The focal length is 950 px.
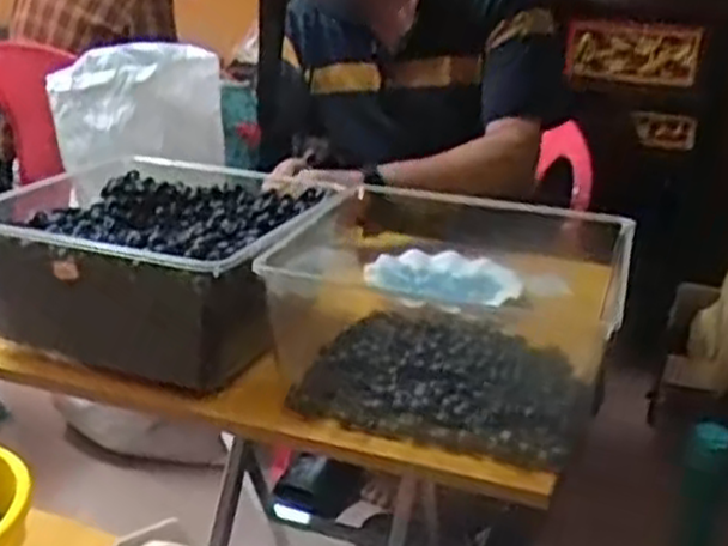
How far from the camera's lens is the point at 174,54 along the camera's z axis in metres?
1.639

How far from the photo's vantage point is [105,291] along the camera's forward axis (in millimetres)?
859

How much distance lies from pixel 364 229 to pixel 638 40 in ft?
2.570

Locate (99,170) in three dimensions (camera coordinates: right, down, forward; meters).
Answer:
(-0.436, -0.169, 1.544)

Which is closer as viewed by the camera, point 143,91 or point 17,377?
point 17,377

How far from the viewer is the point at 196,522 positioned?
1.728m

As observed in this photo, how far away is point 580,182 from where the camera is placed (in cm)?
157.7

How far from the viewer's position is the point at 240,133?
1850 mm

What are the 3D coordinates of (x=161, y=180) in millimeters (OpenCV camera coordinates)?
(-239, -110, 1107)

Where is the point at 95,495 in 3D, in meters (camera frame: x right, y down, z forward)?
(-0.504, 0.416, 1.753)

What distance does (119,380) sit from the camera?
0.903m

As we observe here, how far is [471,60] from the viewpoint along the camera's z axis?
1507 mm

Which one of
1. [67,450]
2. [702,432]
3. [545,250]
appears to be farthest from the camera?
[67,450]

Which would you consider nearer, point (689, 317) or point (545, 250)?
point (545, 250)

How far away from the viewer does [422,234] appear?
1.237 m

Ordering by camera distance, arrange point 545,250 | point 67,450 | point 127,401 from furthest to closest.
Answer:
point 67,450
point 545,250
point 127,401

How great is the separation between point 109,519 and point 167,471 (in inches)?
7.33

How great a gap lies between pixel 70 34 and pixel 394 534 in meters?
1.316

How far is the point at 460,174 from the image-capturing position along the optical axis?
4.534 feet

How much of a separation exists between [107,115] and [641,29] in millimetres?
947

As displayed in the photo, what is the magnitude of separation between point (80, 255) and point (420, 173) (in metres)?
0.650

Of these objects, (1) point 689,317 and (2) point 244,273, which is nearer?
(2) point 244,273

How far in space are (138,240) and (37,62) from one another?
130.1 centimetres
